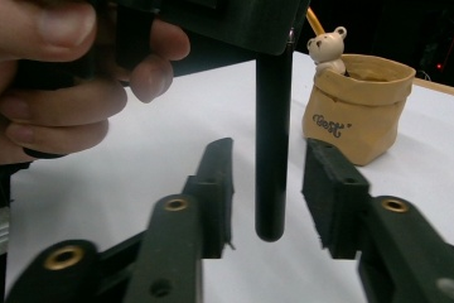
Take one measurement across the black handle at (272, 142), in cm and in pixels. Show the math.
True span ≈ 1.1 cm
Opposite edges: (256, 141), (287, 143)
Span in the image = √((287 - 256)² + (143 - 141)²) = 31 px
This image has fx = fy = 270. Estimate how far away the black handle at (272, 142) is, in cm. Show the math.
Distance from the camera = focal length · true span / span in the image = 270 · 1.1 / 31 = 9.6 cm
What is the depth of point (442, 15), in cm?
154.1
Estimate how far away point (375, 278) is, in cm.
7.0
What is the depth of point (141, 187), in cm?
22.6
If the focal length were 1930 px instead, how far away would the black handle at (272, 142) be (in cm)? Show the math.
Distance from the camera = focal length · true span / span in the image = 1930 · 1.1 / 31 = 68.5 cm
